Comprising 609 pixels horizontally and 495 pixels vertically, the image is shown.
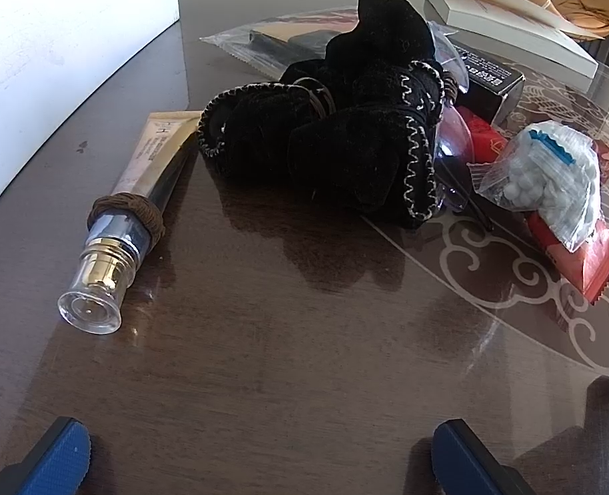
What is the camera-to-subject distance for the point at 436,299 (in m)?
0.146

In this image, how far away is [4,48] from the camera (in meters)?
0.142

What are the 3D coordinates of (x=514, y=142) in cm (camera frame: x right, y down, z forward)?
(7.0, -3.7, 12.0)

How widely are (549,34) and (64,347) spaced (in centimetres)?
56.9

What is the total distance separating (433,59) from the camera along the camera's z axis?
15.5 centimetres

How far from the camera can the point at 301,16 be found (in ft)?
0.995

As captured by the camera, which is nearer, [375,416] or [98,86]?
[375,416]

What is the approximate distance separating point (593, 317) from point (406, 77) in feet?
0.423

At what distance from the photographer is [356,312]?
139mm

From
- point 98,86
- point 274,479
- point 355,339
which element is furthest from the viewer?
point 98,86

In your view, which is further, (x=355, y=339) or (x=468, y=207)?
(x=468, y=207)

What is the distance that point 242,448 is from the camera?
106 mm

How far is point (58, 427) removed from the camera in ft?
0.284

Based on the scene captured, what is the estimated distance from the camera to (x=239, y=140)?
0.159 meters

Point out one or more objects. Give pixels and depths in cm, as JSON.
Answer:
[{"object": "cosmetic tube", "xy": [126, 216], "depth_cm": 13.2}, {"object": "black stitched pouch", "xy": [353, 137], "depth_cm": 14.3}]

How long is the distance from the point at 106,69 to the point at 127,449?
0.802ft

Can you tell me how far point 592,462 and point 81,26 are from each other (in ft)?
1.090

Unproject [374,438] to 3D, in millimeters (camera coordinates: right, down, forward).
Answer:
(22, 55, 111)
